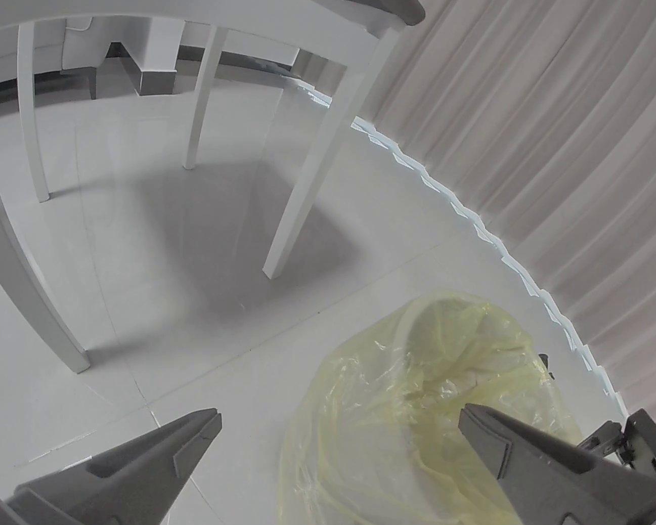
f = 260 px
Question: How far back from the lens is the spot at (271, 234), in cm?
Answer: 55.3 cm

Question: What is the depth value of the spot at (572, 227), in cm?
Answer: 94.2 cm

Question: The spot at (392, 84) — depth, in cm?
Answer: 137.9 cm

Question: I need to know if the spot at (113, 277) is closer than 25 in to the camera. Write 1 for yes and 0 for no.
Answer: 1

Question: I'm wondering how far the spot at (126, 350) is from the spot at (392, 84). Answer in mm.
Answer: 1736 mm

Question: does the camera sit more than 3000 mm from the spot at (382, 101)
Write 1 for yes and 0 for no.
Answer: 0

